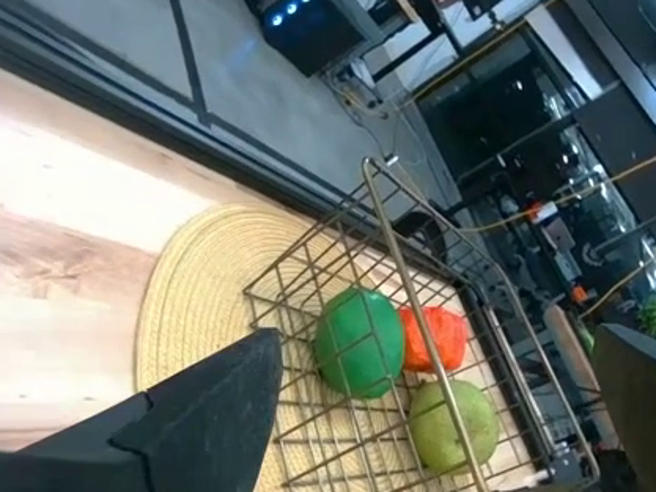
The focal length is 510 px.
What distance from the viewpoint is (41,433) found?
206mm

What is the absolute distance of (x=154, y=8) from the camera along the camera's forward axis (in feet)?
6.933

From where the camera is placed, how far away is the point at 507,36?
152.65 inches

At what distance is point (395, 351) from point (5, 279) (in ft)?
0.737

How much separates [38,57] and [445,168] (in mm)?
3754

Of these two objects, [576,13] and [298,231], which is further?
[576,13]

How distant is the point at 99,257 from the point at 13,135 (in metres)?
0.070

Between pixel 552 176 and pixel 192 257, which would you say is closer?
pixel 192 257

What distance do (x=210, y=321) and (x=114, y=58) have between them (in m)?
1.669

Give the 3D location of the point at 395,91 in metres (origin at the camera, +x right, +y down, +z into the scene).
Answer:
(0.518, -1.159, 3.834)

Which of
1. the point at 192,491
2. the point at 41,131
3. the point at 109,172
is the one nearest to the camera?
the point at 192,491

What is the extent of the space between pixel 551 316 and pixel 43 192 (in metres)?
1.969

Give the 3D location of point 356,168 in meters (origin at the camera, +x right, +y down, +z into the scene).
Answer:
(0.180, -0.463, 3.093)

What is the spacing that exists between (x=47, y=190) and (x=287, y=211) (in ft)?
0.705

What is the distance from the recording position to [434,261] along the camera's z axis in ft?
2.344

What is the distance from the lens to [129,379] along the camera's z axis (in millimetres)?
248

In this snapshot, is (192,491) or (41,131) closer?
(192,491)

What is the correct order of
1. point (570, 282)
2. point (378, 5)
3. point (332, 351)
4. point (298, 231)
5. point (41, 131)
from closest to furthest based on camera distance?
point (41, 131) < point (332, 351) < point (298, 231) < point (378, 5) < point (570, 282)

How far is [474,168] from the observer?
3779 millimetres

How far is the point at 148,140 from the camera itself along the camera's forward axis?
13.86 inches

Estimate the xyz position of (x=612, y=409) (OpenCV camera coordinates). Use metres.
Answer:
(0.054, 0.031, 0.090)

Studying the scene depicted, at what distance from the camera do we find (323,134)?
9.624 feet

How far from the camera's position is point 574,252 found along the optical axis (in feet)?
11.087
